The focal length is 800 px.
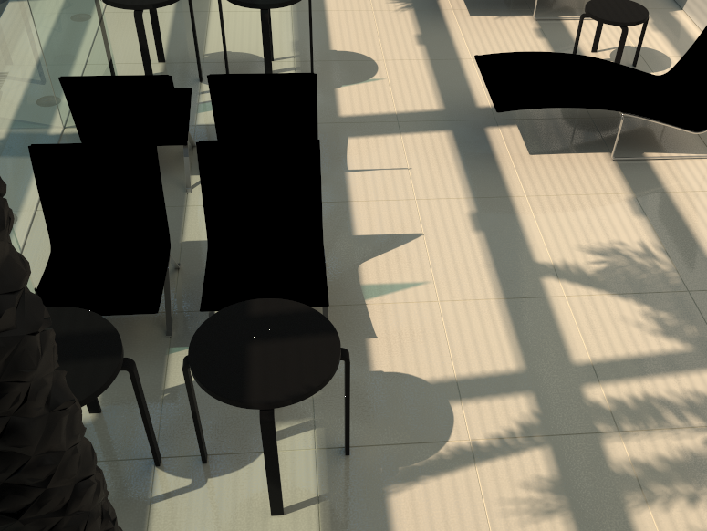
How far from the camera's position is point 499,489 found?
388 cm

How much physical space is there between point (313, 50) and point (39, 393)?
699 centimetres

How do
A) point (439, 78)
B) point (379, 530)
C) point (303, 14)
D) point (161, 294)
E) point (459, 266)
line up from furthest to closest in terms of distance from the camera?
point (303, 14) → point (439, 78) → point (459, 266) → point (161, 294) → point (379, 530)

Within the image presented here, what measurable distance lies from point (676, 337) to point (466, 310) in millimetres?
1286

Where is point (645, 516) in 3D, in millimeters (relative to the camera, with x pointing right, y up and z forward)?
(1444, -1232, 3750)

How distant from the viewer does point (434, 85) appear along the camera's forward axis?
7323 millimetres

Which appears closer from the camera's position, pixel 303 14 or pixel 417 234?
pixel 417 234

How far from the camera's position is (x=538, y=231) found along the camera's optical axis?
221 inches

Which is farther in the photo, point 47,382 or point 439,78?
point 439,78

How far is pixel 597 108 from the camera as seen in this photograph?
6.07 meters

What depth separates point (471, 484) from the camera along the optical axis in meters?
3.90

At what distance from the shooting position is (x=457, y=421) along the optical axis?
13.9 feet

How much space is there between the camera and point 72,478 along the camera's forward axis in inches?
51.0

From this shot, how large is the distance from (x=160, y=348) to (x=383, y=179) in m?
2.28

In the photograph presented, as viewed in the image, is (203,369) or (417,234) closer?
(203,369)

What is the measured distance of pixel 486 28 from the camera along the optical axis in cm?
829

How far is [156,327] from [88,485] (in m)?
3.55

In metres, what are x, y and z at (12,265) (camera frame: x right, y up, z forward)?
(-0.46, 0.00, 1.10)

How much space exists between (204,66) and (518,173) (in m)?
3.10

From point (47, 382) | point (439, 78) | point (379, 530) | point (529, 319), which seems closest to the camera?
point (47, 382)

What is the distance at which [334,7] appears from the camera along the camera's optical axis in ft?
28.3

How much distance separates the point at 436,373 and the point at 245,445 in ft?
3.84

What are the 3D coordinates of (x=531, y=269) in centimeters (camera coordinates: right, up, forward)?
(118, -3, 528)
